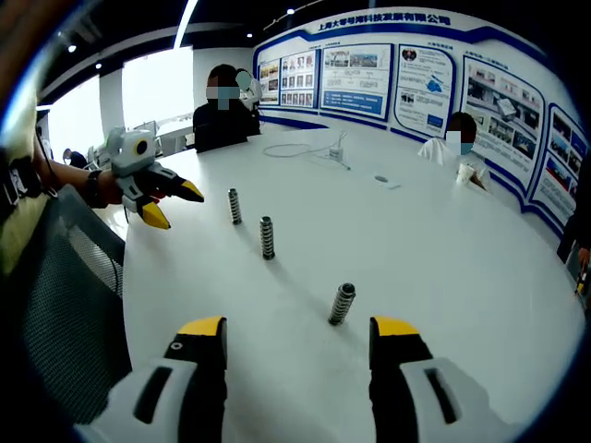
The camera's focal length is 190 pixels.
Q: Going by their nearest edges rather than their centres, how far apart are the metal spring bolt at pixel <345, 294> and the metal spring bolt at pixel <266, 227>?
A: 4.1 inches
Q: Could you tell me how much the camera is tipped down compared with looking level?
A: 36°
